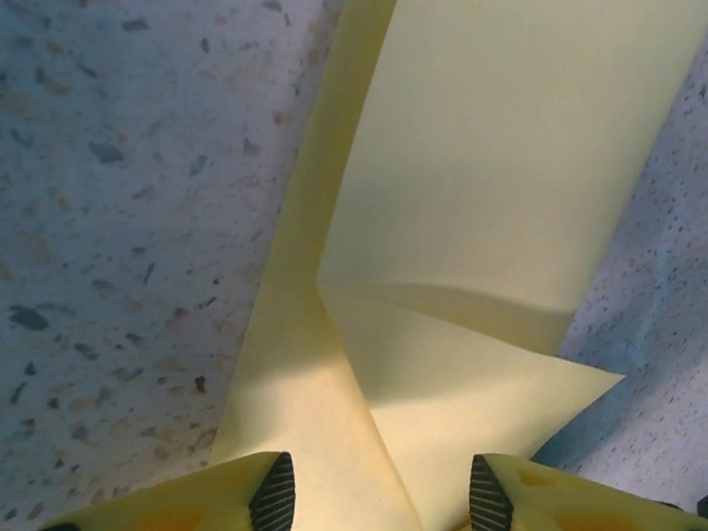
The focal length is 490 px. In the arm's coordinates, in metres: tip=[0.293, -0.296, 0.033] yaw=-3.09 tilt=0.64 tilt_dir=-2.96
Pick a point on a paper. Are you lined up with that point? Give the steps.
Paper: pixel (512, 116)
Going straight down, the gripper lands at: (324, 420)
Offset right in the picture ≈ 0.051 m
Offset up in the picture ≈ 0.062 m
Picture right, in the arm's axes = (cos(yaw), sin(yaw)) = (cos(-3.09), sin(-3.09)) = (-0.999, -0.052)
Picture up, in the arm's axes = (-sin(yaw), cos(yaw)) = (0.052, -0.999)
Move = offset right * picture right + offset up * picture up = 0.051 * (-0.999, -0.052) + 0.062 * (0.052, -0.999) = (-0.048, -0.065) m
New position = tip + move = (0.293, -0.296) + (-0.048, -0.065) = (0.245, -0.361) m
Length of the move = sqrt((-0.048)^2 + (-0.065)^2) = 0.081 m
Lined up (within 0.02 m)? 0.081 >= 0.02, so no
